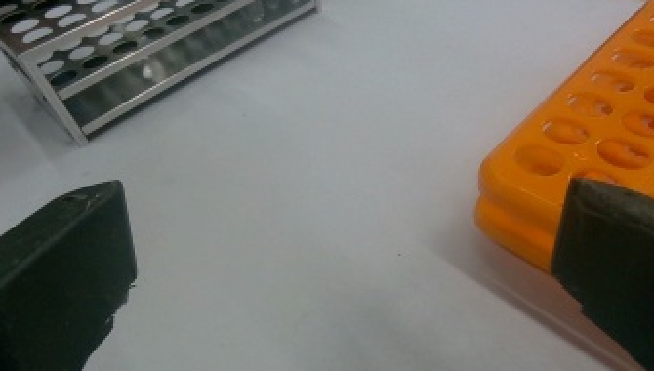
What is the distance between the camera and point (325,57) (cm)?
34.1
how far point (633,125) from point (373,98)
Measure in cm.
15.4
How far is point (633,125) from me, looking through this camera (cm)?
17.9
